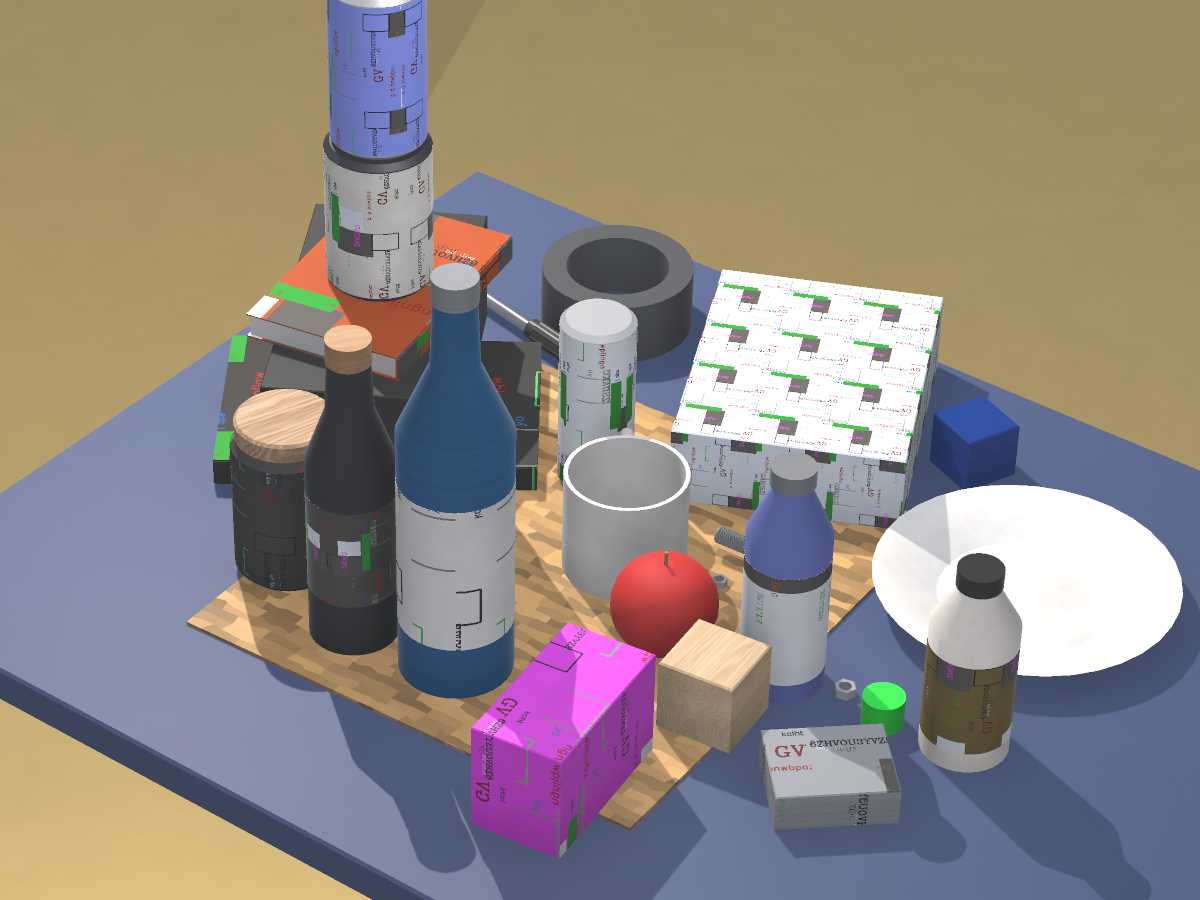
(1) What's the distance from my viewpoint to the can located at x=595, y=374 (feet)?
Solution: ~8.2 feet
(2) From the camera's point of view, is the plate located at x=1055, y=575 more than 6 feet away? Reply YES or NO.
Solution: YES
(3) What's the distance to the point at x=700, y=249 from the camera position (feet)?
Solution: ~14.0 feet
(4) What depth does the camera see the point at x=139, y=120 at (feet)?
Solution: ~14.7 feet
